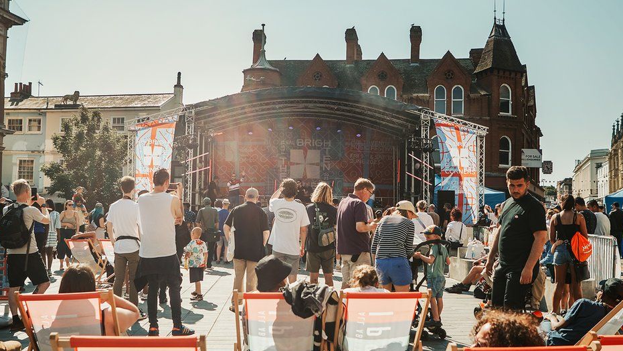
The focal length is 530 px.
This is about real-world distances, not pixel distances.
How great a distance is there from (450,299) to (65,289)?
22.4 feet

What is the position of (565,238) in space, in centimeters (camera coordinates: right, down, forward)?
(354, 87, 743)

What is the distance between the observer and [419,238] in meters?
8.72

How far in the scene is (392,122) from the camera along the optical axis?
73.3 feet

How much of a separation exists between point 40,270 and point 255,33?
3265 cm

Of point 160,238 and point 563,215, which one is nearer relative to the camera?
point 160,238

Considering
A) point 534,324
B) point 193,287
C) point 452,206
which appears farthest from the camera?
point 452,206

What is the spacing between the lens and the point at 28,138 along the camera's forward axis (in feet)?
142

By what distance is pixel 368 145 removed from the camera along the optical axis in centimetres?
2475

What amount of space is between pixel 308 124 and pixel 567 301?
18.2 m

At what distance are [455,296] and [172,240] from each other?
18.5 feet

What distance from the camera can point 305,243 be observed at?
7.63m

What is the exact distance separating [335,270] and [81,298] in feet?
31.9

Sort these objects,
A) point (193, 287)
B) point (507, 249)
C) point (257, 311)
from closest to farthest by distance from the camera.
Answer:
point (257, 311) → point (507, 249) → point (193, 287)

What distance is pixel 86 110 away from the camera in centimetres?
3784

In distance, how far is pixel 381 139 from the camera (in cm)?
2471

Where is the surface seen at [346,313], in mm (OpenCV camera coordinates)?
(252, 997, 3872)

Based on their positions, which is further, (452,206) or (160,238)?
(452,206)

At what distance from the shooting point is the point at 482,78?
113ft

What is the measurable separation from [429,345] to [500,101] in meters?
30.5

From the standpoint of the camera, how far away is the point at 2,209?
24.6 ft

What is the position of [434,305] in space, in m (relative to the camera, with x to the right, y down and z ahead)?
(1.42, 1.50, 6.17)

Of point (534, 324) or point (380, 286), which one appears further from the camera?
point (380, 286)
